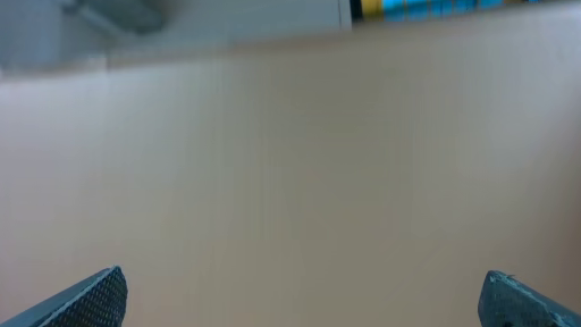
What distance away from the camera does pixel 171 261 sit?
72.0cm

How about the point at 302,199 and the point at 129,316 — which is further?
the point at 129,316

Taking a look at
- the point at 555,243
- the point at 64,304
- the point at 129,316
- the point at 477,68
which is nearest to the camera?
the point at 64,304

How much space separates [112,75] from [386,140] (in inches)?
23.25

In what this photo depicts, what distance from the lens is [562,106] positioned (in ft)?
1.975

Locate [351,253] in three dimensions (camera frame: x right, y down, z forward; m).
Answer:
(0.107, 0.158, 0.648)

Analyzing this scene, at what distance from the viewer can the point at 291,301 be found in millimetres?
664

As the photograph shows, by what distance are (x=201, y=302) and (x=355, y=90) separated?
19.27 inches

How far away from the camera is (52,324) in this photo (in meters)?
0.070

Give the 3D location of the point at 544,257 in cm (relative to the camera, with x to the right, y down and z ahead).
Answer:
(41.0, 15.1, 58.1)

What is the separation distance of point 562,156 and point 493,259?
0.208m

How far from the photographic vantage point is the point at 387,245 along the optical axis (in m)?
0.636

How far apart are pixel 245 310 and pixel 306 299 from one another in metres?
0.116

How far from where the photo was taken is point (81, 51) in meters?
2.089

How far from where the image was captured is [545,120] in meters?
0.605

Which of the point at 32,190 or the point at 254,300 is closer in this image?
the point at 254,300

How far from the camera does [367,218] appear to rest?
64.9cm

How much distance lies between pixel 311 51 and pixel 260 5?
1689 millimetres

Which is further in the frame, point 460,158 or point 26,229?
point 26,229

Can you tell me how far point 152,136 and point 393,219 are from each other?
1.640 feet

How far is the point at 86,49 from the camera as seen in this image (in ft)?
6.839

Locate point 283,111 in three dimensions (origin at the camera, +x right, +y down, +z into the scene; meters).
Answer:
(-0.013, -0.099, 0.704)

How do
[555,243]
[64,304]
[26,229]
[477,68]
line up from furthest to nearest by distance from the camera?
1. [26,229]
2. [477,68]
3. [555,243]
4. [64,304]
